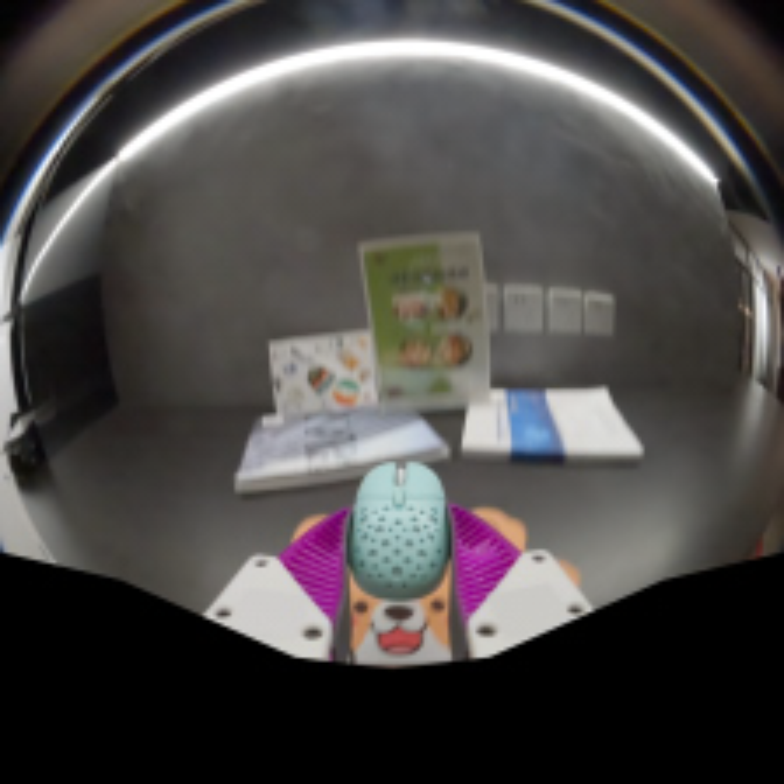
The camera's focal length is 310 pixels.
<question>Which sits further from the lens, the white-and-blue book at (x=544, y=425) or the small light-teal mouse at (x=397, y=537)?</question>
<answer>white-and-blue book</answer>
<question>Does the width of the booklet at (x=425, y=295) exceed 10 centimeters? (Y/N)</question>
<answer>Y</answer>
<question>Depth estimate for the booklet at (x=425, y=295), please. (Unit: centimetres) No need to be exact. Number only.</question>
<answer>51</answer>
